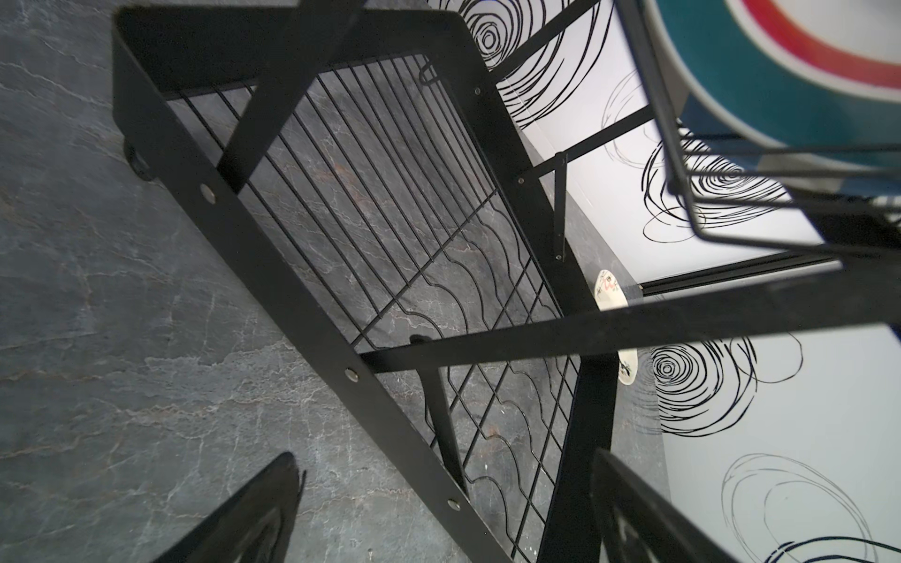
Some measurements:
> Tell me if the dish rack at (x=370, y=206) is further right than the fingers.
No.
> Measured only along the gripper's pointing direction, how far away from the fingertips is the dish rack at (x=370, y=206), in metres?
0.191
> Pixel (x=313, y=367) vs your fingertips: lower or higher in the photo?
Higher.
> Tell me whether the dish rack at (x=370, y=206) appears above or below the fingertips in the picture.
Above.
